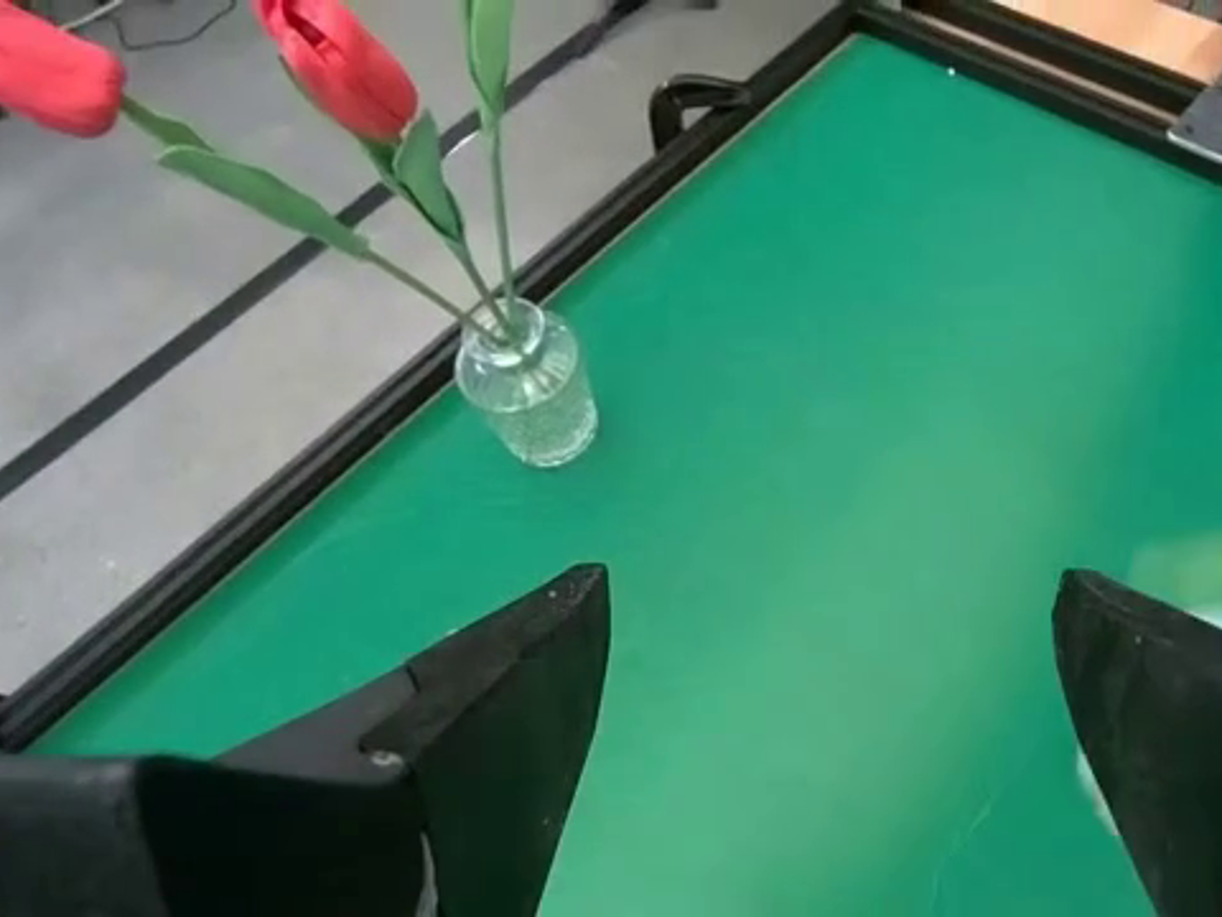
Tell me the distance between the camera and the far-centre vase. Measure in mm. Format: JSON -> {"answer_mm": 455}
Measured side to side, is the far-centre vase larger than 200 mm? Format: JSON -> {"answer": false}
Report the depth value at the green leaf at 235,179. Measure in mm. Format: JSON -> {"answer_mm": 303}
